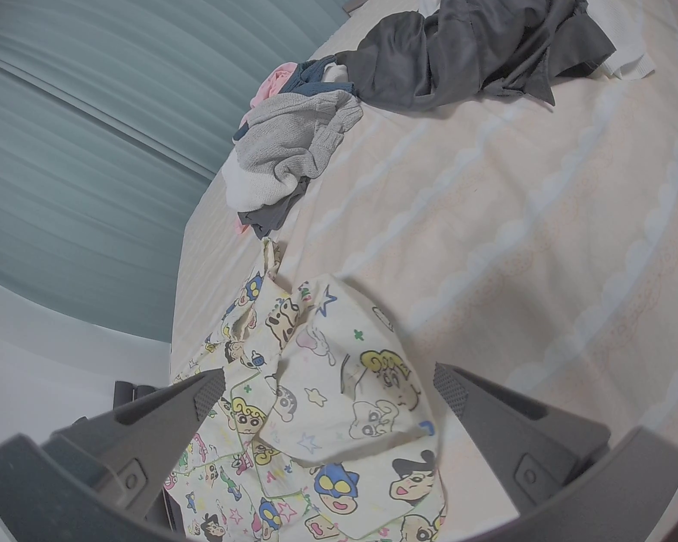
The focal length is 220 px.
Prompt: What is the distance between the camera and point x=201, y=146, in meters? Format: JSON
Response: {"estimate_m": 1.011}

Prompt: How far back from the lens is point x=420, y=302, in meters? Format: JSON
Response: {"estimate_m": 0.164}

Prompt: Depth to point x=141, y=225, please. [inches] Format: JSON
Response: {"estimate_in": 43.4}

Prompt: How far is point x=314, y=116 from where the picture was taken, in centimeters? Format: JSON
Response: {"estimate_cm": 29.2}

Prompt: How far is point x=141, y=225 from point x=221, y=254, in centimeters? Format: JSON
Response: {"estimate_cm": 120.8}

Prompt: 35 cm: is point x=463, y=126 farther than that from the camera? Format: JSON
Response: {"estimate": false}

